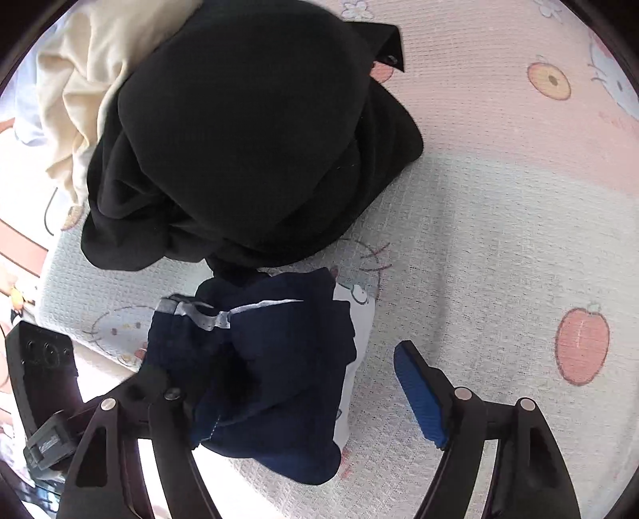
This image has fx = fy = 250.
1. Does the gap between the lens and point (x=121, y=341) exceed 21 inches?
No
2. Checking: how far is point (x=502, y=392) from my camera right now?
The depth of point (x=502, y=392) is 4.8 inches.
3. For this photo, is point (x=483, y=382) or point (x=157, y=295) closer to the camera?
For point (x=483, y=382) versus point (x=157, y=295), closer to the camera is point (x=483, y=382).
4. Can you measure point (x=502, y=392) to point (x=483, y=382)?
The distance from point (x=502, y=392) to point (x=483, y=382) is 0.7 inches.
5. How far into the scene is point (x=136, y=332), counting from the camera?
Point (x=136, y=332) sits 11.1 inches from the camera.
